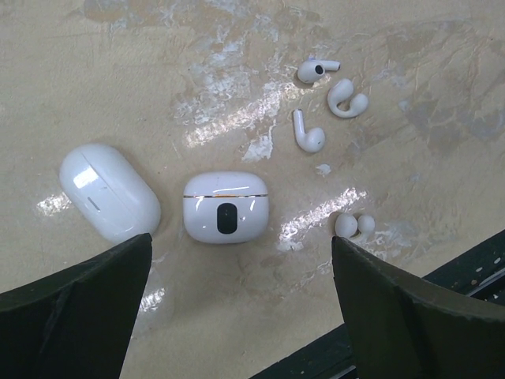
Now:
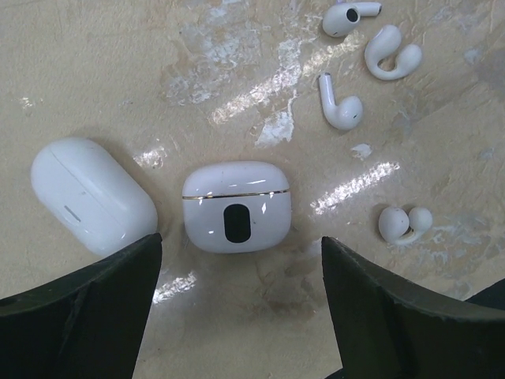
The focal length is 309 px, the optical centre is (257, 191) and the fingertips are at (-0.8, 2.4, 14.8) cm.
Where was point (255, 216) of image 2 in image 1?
[242, 213]
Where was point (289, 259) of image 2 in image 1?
[264, 253]
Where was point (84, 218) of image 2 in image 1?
[104, 208]
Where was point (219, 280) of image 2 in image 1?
[207, 268]
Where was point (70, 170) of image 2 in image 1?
[96, 168]
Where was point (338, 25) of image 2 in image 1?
[308, 75]
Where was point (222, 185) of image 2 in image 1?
[216, 188]
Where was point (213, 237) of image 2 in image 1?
[206, 230]
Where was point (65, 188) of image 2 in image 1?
[90, 183]
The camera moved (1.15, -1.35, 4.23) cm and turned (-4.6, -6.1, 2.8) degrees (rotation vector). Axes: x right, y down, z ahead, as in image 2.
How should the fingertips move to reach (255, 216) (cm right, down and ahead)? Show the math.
Match in image 1: (242, 213)
Lens distortion: small
With the camera's turn undone = (242, 213) rotated by (4.6, 6.1, -2.8) degrees = (275, 188)
Disparity in y = 188 - 216 = -28 px
Pixels from centre = 188 - 191 = -3 px
Depth = (focal length * move down - pixels from centre * move ahead) / disparity = (309 * (-1.35) - (-3) * 4.23) / (-28) = (-417.15 - (-12.69)) / (-28) = -404.46 / (-28) = 14.4 cm
Right of the camera = (x - centre x) * depth / focal length = (255 - 257) * 14.4 / 309 = -0.1 cm
Down from the camera = (y - centre y) * depth / focal length = (216 - 191) * 14.4 / 309 = 1.2 cm
Offset = (right, down, depth) - fingertips = (-0.1, 1.2, 14.4) - (-0.8, 2.4, 14.8) = (0.7, -1.2, -0.4) cm
Between the fingers? maybe
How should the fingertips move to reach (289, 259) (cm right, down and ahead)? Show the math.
Match in image 1: (264, 253)
Lens distortion: small
With the camera's turn undone = (264, 253) rotated by (4.6, 6.1, -2.8) degrees = (299, 227)
Disparity in y = 227 - 259 = -32 px
Pixels from centre = 227 - 191 = 36 px
Depth = (focal length * move down - pixels from centre * move ahead) / disparity = (309 * (-1.35) - 36 * 4.23) / (-32) = (-417.15 - 152.28) / (-32) = -569.43 / (-32) = 17.8 cm
Right of the camera = (x - centre x) * depth / focal length = (289 - 257) * 17.8 / 309 = 1.8 cm
Down from the camera = (y - centre y) * depth / focal length = (259 - 191) * 17.8 / 309 = 3.9 cm
Offset = (right, down, depth) - fingertips = (1.8, 3.9, 17.8) - (-0.8, 2.4, 14.8) = (2.6, 1.5, 3.0) cm
Between the fingers? no
